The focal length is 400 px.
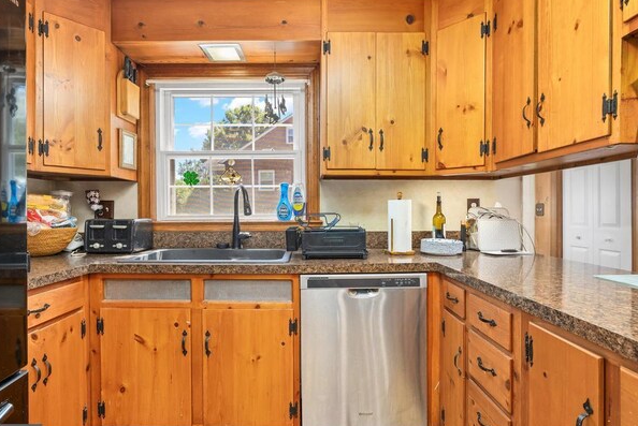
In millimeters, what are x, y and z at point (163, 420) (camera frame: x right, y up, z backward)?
(-763, -1019, -1932)

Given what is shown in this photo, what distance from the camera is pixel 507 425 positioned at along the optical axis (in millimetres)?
1294

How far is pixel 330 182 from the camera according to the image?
264 cm

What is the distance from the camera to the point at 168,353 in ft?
6.33

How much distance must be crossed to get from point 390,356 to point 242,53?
1972mm

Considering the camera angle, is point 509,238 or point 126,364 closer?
point 126,364

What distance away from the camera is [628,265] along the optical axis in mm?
3366

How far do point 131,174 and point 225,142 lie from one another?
64 centimetres

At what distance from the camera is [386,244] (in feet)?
8.55

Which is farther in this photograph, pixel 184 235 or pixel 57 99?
pixel 184 235

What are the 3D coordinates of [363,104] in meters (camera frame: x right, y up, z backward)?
(0.26, 0.63, -2.32)

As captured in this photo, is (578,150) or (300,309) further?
(300,309)

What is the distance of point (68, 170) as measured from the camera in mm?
2119

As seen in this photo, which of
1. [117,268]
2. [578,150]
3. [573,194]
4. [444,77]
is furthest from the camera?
[573,194]

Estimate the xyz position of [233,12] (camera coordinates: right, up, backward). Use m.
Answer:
(-0.50, 1.16, -2.32)

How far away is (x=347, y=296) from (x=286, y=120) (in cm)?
139

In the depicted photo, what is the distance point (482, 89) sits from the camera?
7.14 feet

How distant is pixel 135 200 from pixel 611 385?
8.55 feet

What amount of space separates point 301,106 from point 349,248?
115 cm

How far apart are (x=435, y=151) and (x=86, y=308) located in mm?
2020

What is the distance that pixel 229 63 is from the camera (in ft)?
8.71

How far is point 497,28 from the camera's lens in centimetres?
209

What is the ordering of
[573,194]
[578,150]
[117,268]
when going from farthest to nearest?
1. [573,194]
2. [117,268]
3. [578,150]
